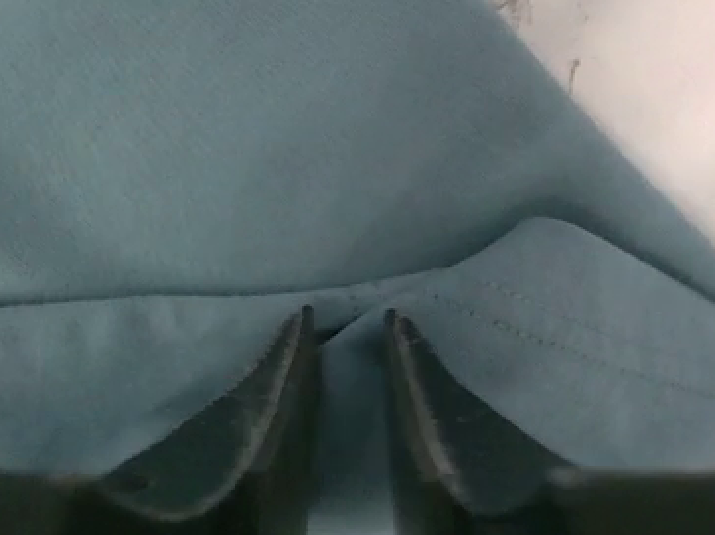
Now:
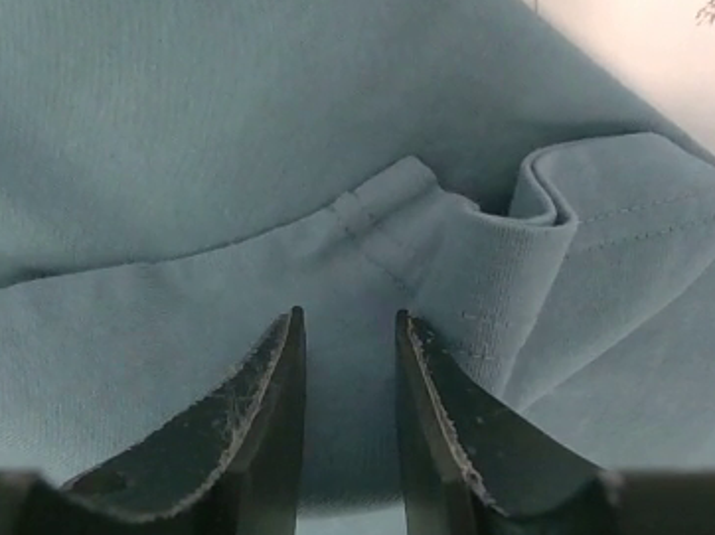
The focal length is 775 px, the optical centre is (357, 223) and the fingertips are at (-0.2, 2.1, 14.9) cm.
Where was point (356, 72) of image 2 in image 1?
[370, 134]
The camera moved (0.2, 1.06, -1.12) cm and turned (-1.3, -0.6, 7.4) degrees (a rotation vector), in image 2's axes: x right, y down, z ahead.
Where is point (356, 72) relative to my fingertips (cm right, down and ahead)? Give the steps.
Match in image 1: (370, 134)
Lens distortion: small
Without the rotation = (370, 134) rotated by (1.3, 0.6, -7.4) degrees = (365, 115)
Shift in y = 115 - 72 = 43 px
Pixels from centre = 115 - 223 = -108 px
Depth = (focal length × move down - pixels from centre × move ahead) / shift = (775 × 1.06 - (-108) × (-1.12)) / 43 = (821.5 - 120.96) / 43 = 700.54 / 43 = 16.3 cm
Right of the camera = (x - centre x) × depth / focal length = (356 - 357) × 16.3 / 775 = 0.0 cm
Down from the camera = (y - centre y) × depth / focal length = (72 - 223) × 16.3 / 775 = -3.2 cm
From the fingertips = (right, down, depth) - fingertips = (0.0, -3.2, 16.3) - (-0.2, 2.1, 14.9) = (0.2, -5.3, 1.4) cm
Is that point where the fingertips would close? no
